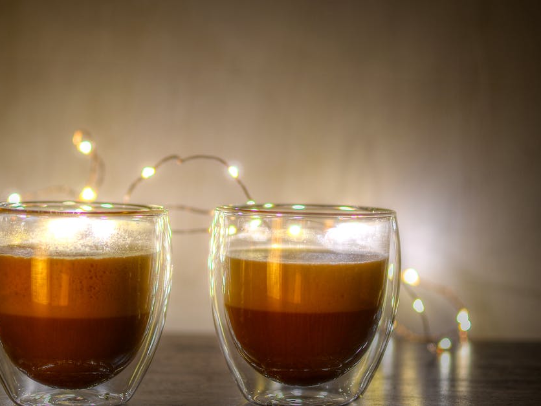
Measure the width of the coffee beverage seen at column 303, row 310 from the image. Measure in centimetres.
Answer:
7 centimetres
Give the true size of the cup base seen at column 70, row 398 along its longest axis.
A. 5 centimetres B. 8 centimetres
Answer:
A
